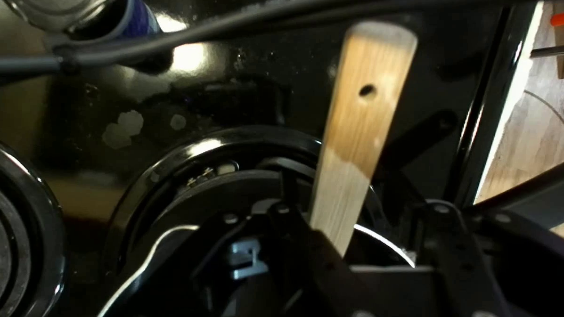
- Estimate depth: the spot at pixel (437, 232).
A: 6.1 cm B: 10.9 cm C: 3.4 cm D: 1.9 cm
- B
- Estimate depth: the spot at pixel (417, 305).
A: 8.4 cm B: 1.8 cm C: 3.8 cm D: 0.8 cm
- A
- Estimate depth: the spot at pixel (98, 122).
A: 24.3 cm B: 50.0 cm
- A
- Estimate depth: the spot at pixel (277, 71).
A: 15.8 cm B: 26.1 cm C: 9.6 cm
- B
